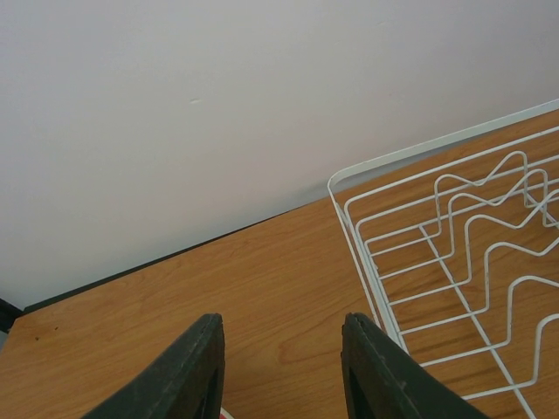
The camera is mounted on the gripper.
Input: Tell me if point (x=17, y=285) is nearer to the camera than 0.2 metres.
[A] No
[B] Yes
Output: A
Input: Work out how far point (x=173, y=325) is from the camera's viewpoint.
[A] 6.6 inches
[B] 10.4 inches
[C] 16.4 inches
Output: C
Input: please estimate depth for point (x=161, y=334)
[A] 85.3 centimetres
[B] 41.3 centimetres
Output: B
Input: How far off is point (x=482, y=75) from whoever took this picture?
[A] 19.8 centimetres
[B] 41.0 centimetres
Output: B
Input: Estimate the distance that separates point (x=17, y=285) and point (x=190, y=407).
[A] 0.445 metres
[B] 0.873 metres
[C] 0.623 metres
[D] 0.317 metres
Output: C
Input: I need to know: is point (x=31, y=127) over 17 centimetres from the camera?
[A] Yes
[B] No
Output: A
